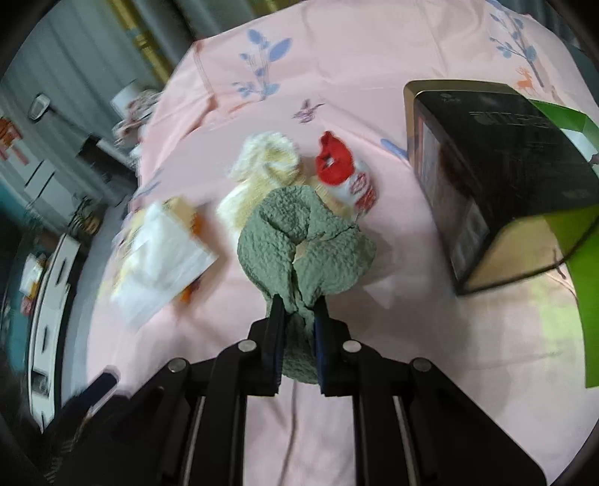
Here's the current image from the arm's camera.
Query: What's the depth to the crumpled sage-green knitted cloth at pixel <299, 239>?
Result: Along the camera's viewing axis, the crumpled sage-green knitted cloth at pixel <299, 239> is 11.5 centimetres out.
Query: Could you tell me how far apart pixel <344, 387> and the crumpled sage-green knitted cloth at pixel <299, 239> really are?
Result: Measured in 3D, the distance from pixel <344, 387> to the crumpled sage-green knitted cloth at pixel <299, 239> is 7.3 centimetres.
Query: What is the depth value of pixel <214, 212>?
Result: The estimated depth of pixel <214, 212> from the camera is 26.5 centimetres.
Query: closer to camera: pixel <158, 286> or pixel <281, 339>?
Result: Of pixel <158, 286> and pixel <281, 339>, nearest the camera position is pixel <281, 339>.
